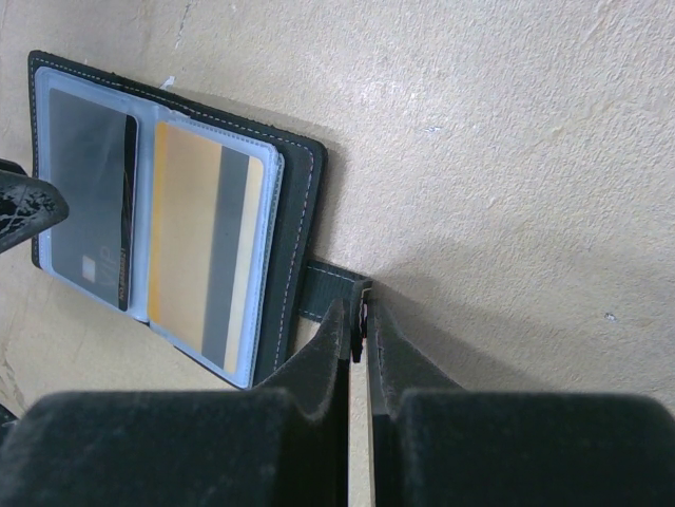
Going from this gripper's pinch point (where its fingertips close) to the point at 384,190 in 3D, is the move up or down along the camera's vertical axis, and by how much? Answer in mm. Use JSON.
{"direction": "up", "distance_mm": 37}

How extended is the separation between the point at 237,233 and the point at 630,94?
0.406 ft

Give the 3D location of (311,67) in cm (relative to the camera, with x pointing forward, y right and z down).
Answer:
(14.8, -0.8, -5.9)

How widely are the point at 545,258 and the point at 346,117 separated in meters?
0.074

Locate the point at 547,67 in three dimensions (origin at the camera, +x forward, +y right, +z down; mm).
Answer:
(115, 54, -48)

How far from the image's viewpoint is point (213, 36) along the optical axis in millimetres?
164

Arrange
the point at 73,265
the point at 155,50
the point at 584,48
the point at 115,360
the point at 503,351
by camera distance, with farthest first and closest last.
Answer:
the point at 115,360, the point at 73,265, the point at 155,50, the point at 503,351, the point at 584,48

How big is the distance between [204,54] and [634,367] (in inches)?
6.75

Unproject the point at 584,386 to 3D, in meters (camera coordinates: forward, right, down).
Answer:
(0.127, 0.071, 0.038)

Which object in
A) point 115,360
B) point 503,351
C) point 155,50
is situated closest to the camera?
point 503,351

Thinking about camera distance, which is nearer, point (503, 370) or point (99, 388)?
point (503, 370)

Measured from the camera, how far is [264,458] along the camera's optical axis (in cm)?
3.3

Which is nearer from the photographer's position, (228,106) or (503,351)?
(503,351)

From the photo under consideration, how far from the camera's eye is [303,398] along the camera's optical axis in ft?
0.241

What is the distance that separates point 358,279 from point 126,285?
4.29 inches

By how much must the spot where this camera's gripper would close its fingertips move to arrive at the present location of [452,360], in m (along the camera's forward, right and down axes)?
(-0.004, 0.030, 0.017)

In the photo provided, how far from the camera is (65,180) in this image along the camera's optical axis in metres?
0.207

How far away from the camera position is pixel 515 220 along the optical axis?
0.416ft

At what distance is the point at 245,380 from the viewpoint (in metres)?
0.177

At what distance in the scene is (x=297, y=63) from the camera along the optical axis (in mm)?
150

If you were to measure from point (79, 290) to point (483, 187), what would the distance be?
8.31 inches

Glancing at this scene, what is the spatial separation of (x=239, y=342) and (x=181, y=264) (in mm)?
38

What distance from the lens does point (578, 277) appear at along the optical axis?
12.2 centimetres

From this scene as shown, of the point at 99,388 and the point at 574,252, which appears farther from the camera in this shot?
the point at 99,388

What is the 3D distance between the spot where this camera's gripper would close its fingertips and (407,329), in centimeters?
1.8

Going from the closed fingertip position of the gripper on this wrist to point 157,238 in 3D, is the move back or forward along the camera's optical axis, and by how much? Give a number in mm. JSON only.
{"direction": "forward", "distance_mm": 36}

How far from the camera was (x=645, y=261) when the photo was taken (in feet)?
0.370
